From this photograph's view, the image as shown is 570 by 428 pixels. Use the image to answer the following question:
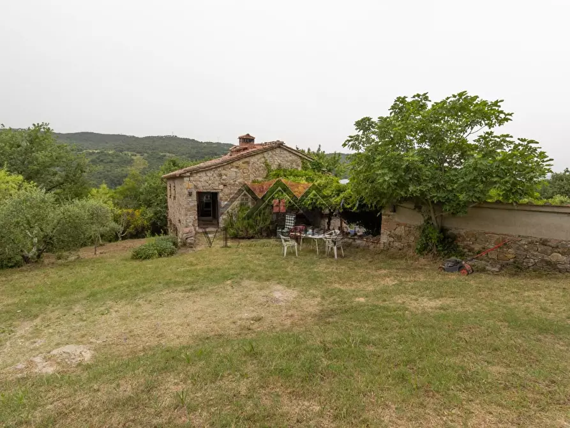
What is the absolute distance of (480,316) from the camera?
4.64 meters

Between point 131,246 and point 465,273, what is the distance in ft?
44.9

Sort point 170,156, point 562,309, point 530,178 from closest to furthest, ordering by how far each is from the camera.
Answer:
1. point 562,309
2. point 530,178
3. point 170,156

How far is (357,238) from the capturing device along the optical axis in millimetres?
11078

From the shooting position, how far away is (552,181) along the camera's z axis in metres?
28.0

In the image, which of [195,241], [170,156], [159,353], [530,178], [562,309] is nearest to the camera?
[159,353]

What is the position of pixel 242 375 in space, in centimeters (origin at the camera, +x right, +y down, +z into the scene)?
(-46, 173, 326)

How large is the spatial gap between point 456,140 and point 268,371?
23.9 feet

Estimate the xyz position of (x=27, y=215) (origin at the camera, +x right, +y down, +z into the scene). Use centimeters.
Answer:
(-771, 5, 906)

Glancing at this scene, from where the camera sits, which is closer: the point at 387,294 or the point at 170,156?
the point at 387,294

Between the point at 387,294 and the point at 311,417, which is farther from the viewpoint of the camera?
the point at 387,294

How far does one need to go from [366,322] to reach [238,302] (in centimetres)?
243

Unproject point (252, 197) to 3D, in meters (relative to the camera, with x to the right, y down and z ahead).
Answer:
(-1.51, -0.79, 14.09)

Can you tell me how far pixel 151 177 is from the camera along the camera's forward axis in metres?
22.2

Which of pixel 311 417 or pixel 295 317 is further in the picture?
pixel 295 317

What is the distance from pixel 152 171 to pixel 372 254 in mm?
21850

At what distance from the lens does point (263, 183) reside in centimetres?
1388

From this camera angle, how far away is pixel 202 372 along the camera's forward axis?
130 inches

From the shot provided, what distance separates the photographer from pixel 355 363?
3398 millimetres

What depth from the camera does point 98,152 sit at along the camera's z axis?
1513 inches

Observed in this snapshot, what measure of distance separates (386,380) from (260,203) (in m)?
11.0

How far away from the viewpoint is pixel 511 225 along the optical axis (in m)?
7.35

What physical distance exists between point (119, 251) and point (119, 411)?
462 inches
